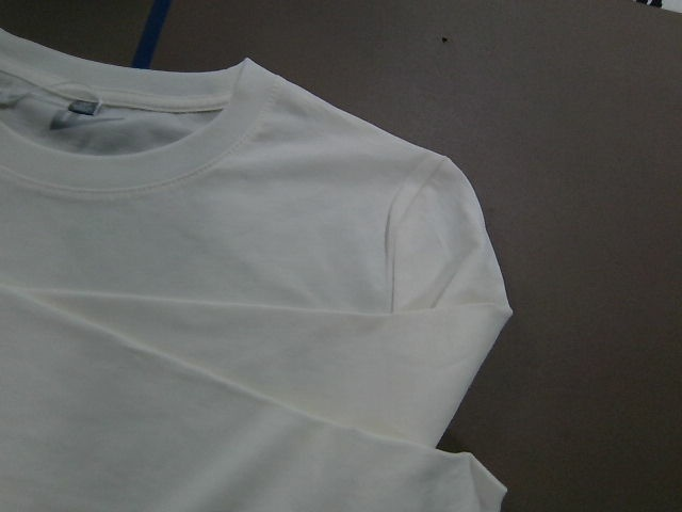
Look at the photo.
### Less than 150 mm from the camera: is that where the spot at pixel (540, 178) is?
no

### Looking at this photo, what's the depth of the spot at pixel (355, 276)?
~277 mm

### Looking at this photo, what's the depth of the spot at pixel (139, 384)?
~244 mm

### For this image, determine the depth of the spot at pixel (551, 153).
~322 mm

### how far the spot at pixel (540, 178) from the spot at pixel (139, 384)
~264 mm

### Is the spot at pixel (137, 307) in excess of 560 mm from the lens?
no

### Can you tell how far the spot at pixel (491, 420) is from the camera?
~264 mm

